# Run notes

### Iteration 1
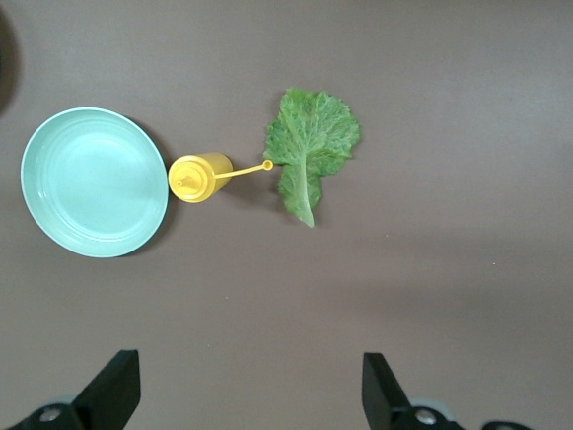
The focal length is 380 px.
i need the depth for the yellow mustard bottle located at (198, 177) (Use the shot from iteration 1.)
367 millimeters
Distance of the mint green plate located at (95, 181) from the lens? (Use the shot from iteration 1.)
515 millimeters

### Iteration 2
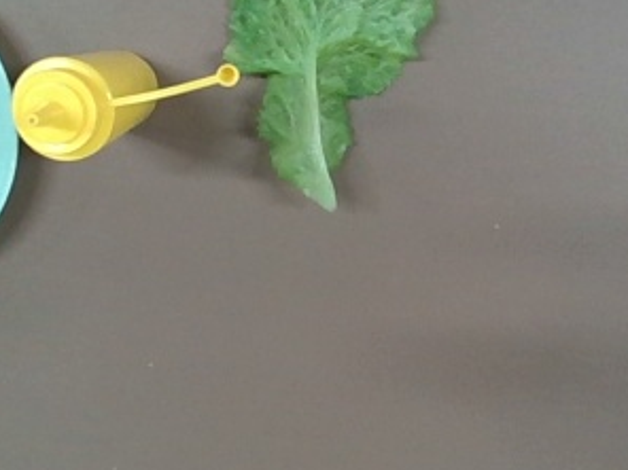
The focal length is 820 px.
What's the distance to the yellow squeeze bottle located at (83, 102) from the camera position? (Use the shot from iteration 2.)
356 millimeters
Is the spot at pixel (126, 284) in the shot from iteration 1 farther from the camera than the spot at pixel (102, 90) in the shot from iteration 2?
yes
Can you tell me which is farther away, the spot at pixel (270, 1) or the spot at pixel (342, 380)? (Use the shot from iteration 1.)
the spot at pixel (342, 380)
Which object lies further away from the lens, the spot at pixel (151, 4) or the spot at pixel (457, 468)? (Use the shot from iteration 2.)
the spot at pixel (457, 468)
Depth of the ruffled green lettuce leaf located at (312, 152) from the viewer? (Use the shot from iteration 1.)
489 millimeters
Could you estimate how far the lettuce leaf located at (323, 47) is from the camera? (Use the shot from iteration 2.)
476 millimeters
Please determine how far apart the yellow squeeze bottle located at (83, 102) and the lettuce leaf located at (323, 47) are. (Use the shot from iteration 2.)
168 millimeters
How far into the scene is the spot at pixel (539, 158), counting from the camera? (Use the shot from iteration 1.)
506 millimeters
